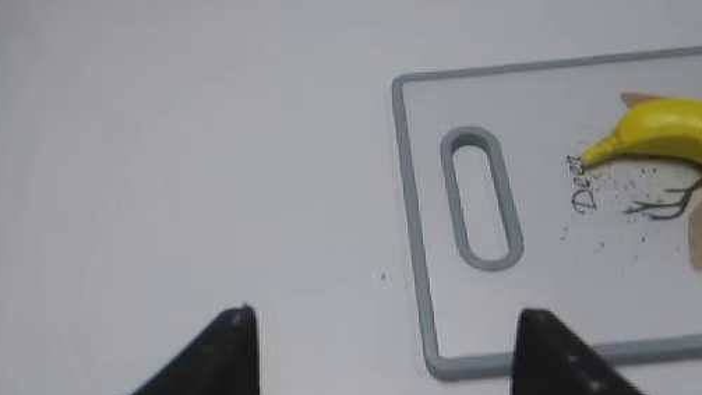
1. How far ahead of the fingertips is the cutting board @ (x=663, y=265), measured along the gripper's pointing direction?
Looks like 25.4 centimetres.
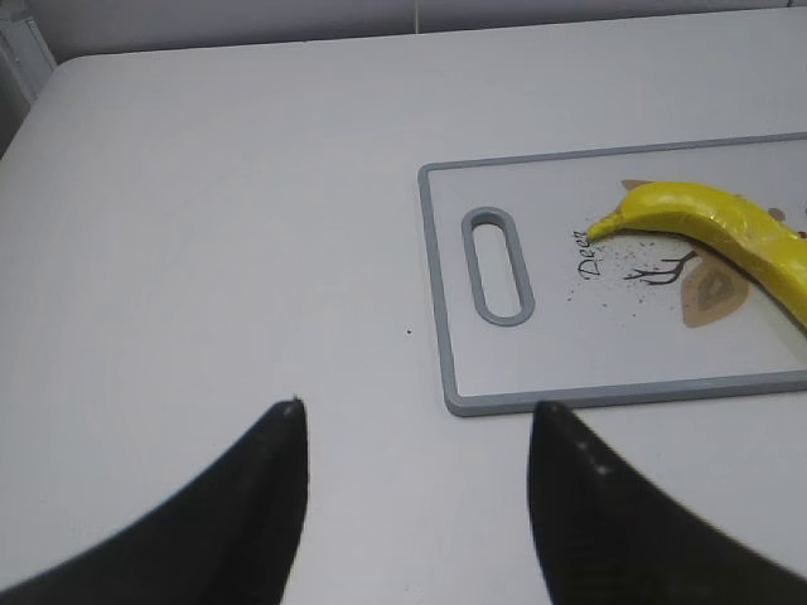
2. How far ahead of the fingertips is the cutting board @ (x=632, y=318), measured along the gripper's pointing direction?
Looks like 27.2 centimetres.
